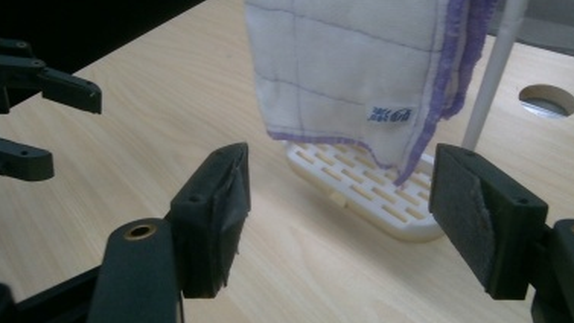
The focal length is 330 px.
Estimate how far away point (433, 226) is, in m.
0.229
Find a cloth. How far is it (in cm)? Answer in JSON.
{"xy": [367, 28], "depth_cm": 16.6}
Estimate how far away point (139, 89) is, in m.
0.437
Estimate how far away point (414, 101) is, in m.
0.173
